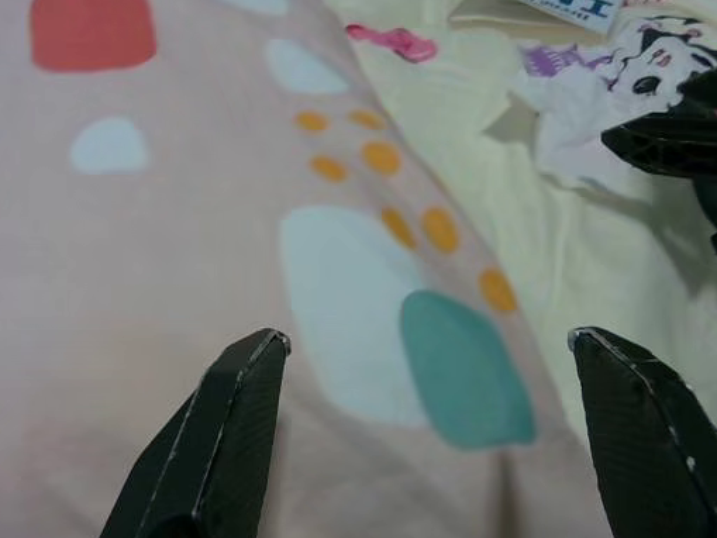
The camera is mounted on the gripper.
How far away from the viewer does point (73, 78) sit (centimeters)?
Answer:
around 20.2 cm
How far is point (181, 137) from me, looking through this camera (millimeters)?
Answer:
around 188 mm
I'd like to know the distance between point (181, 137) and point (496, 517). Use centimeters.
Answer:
around 14.8 cm
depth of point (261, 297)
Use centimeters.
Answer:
around 15.5 cm
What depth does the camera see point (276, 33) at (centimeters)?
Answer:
around 25.7 cm
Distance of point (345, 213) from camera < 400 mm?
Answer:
yes
